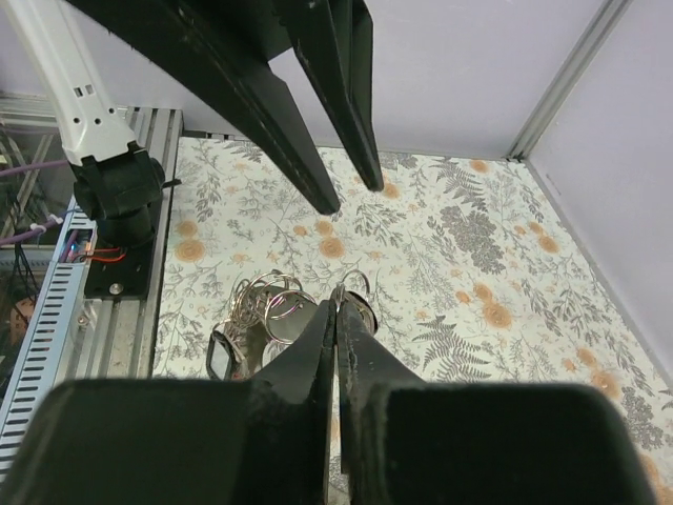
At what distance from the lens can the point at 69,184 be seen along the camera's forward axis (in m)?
0.60

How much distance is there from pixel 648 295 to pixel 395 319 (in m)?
0.43

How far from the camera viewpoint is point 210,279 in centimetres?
54.4

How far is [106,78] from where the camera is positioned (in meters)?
0.68

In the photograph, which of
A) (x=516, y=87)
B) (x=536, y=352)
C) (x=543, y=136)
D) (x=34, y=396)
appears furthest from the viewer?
(x=543, y=136)

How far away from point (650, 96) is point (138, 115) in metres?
0.85

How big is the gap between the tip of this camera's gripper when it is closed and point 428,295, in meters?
0.48

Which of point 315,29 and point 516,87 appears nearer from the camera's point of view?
point 315,29

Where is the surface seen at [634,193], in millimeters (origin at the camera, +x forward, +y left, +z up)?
(681, -493, 107)

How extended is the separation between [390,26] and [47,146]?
596 mm

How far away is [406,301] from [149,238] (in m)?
0.36

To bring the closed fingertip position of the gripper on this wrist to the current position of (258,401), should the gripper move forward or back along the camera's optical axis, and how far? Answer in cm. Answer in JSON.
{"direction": "back", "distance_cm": 11.6}

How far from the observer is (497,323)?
599 mm

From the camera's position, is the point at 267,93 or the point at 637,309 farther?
the point at 637,309

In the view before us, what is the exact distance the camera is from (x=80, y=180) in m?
0.44

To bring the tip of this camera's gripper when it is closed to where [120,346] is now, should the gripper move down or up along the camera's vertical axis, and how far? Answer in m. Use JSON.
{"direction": "down", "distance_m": 0.083}

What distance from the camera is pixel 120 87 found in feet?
2.29

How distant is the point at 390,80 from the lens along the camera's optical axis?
0.77m

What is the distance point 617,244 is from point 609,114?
234 millimetres

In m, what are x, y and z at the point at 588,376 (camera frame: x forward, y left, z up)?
(0.577, -0.351, -0.168)

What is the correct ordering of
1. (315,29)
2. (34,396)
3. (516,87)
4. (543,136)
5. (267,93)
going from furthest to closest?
(543,136) > (516,87) > (34,396) > (267,93) > (315,29)

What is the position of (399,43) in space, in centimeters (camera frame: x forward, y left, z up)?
(71.1, -10.2, 37.2)

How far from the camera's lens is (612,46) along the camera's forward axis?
717 mm

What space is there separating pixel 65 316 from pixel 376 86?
0.62 metres

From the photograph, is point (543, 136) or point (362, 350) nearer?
point (362, 350)

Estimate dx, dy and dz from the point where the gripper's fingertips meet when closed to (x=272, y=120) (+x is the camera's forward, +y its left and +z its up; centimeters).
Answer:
(0.2, 2.4, 6.9)

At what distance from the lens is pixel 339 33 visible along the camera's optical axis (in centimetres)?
15.8
